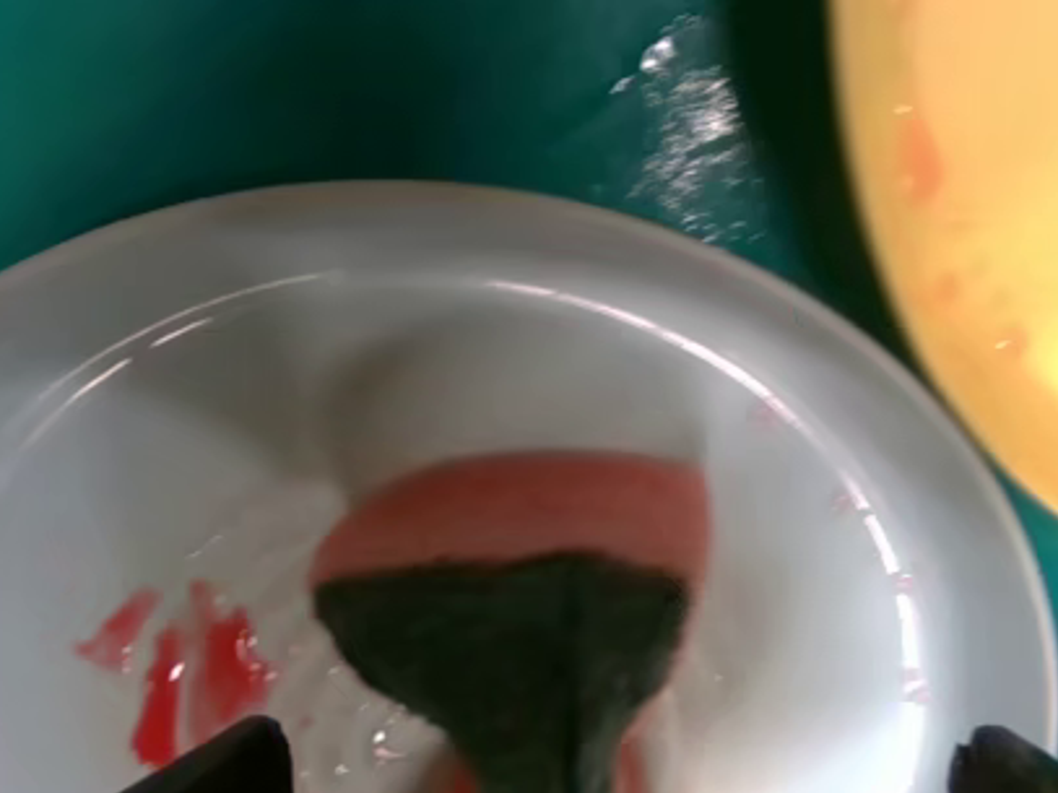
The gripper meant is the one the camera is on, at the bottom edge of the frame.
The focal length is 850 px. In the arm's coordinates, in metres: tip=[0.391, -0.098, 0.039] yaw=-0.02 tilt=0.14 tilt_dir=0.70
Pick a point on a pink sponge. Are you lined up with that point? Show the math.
Pink sponge: pixel (531, 643)
Spot straight below the gripper: (607, 707)
Error right in the image ~ -0.009 m
Error up in the image ~ 0.010 m
Image right, in the arm's axes = (cos(yaw), sin(yaw)) = (cos(-0.02), sin(-0.02)) = (1.000, -0.020)
Image up, in the arm's axes = (-sin(yaw), cos(yaw)) = (0.020, 1.000)
Move = error right * image right + error up * image up = -0.009 * (1.000, -0.020) + 0.010 * (0.020, 1.000) = (-0.009, 0.010) m
Goal = tip + move = (0.391, -0.098) + (-0.009, 0.010) = (0.382, -0.088) m
Length of the move = sqrt((-0.009)**2 + 0.010**2) = 0.013 m
Lined up (within 0.02 m)? 0.013 < 0.02, so yes
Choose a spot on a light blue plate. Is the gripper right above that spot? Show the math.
Light blue plate: pixel (882, 643)
Spot straight below the gripper: (607, 707)
Error right in the image ~ 0.050 m
Error up in the image ~ -0.013 m, after correcting for the viewing angle (in raw pixels, the point is above the landing spot)
Image right, in the arm's axes = (cos(yaw), sin(yaw)) = (cos(-0.02), sin(-0.02)) = (1.000, -0.020)
Image up, in the arm's axes = (-sin(yaw), cos(yaw)) = (0.020, 1.000)
Move = error right * image right + error up * image up = 0.050 * (1.000, -0.020) + (-0.013) * (0.020, 1.000) = (0.050, -0.014) m
Goal = tip + move = (0.391, -0.098) + (0.050, -0.014) = (0.441, -0.112) m
Length of the move = sqrt(0.050**2 + (-0.014)**2) = 0.052 m
Lined up (within 0.02 m)? 0.052 >= 0.02, so no
